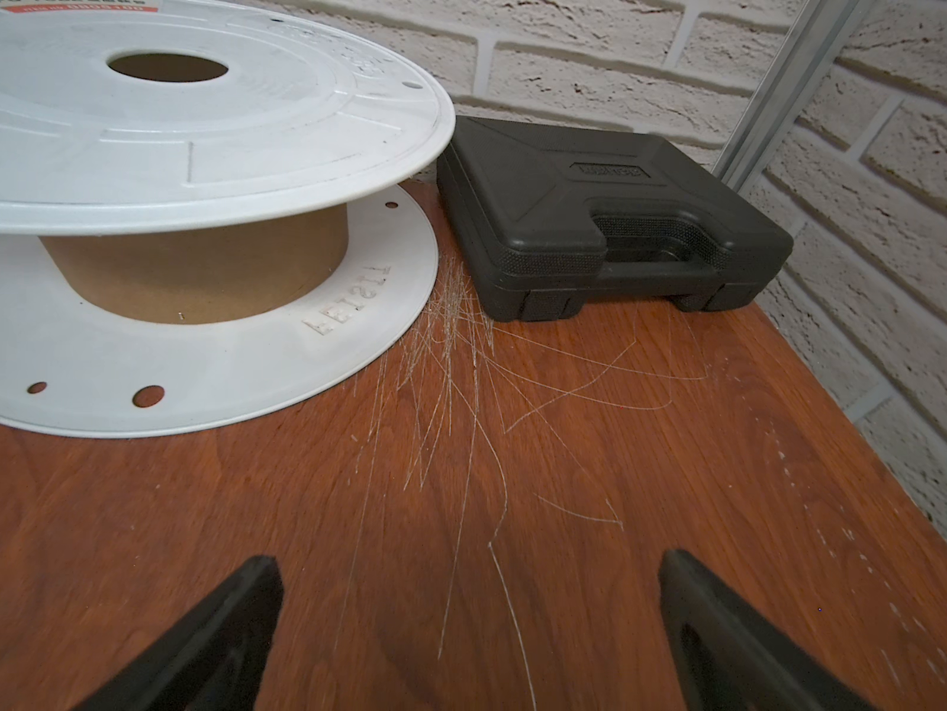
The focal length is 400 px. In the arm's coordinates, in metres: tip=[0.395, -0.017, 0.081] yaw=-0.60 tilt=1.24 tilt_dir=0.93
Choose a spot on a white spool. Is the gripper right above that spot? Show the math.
White spool: pixel (61, 146)
Where the gripper would land: (450, 643)
Gap right in the picture: about -0.151 m
Gap up in the picture: about 0.114 m
Picture right, in the arm's axes = (cos(yaw), sin(yaw)) = (cos(-0.60), sin(-0.60)) = (0.825, -0.565)
Picture up, in the arm's axes = (-sin(yaw), cos(yaw)) = (0.565, 0.825)
Move = gap right * picture right + gap up * picture up = -0.151 * (0.825, -0.565) + 0.114 * (0.565, 0.825) = (-0.060, 0.179) m
Goal = tip + move = (0.395, -0.017) + (-0.060, 0.179) = (0.335, 0.162) m
Length of the move = sqrt((-0.060)^2 + 0.179^2) = 0.189 m
Lined up (within 0.02 m)? 0.189 >= 0.02, so no
